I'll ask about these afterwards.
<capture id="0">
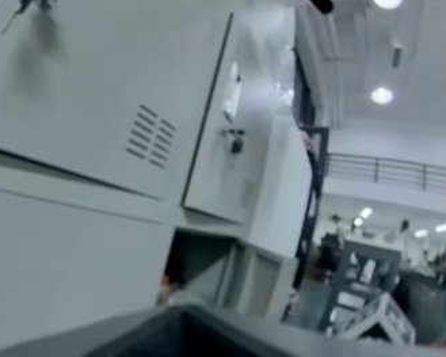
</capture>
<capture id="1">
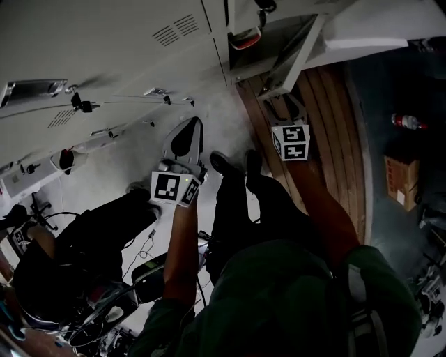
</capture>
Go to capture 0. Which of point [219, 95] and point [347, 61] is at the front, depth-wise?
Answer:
point [219, 95]
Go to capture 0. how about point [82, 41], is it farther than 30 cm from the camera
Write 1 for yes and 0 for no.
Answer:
0
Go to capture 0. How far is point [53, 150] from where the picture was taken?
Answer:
13.9 cm
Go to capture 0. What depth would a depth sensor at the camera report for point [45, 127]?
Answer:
13.1 cm
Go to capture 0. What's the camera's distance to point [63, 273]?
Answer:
14.8 cm
